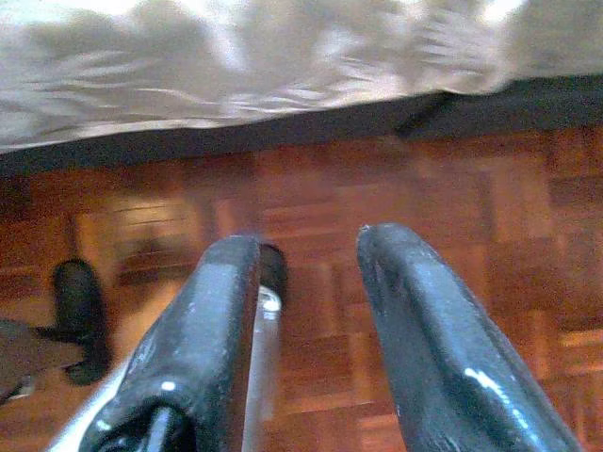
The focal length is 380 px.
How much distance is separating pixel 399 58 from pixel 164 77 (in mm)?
198

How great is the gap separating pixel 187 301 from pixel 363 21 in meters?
0.278

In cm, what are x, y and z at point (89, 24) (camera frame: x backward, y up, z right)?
(-24.6, 13.2, -13.9)

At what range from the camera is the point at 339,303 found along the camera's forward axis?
694mm

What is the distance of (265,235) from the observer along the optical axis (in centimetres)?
69.4

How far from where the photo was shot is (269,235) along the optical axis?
694 mm

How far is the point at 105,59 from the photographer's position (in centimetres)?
26.7

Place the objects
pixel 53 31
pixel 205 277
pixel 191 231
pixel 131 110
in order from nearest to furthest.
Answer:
pixel 205 277 < pixel 53 31 < pixel 131 110 < pixel 191 231

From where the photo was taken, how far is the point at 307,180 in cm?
69.4

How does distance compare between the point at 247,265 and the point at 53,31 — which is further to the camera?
the point at 53,31

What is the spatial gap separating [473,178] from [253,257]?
2.382ft

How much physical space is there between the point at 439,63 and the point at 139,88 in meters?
0.264

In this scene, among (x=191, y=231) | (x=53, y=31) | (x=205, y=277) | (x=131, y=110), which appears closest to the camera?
(x=205, y=277)

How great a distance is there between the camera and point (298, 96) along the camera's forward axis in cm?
35.2

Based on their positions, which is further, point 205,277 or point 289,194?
point 289,194

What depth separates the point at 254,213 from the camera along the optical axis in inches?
27.06

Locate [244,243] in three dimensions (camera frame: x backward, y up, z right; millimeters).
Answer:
(-84, -4, -12)

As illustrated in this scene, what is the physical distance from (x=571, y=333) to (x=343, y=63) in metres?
0.731

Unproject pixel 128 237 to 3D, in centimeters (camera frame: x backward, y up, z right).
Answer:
(-67.9, -2.5, -31.1)

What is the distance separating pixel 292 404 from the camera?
2.279 feet

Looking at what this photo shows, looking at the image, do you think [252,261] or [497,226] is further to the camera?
[497,226]

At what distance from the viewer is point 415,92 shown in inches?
15.21

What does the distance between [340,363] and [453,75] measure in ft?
1.728
